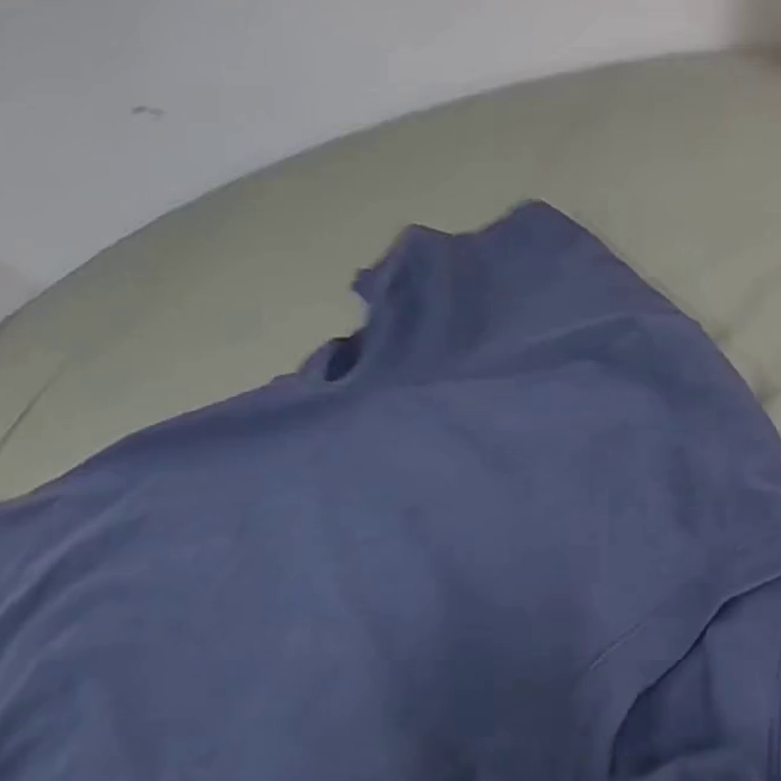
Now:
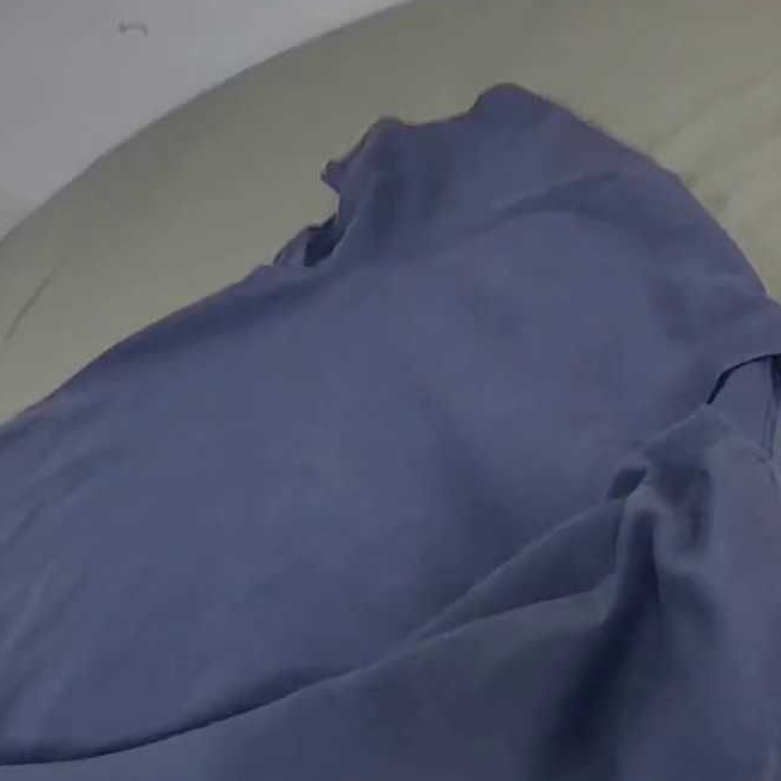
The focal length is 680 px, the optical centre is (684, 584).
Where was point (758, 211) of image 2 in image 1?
out of view
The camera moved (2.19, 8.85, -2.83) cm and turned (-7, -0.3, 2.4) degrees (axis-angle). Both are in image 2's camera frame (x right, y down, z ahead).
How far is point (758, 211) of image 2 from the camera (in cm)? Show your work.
Same point in image 1: out of view, so can't triangulate
Depth ~ 27.5 cm
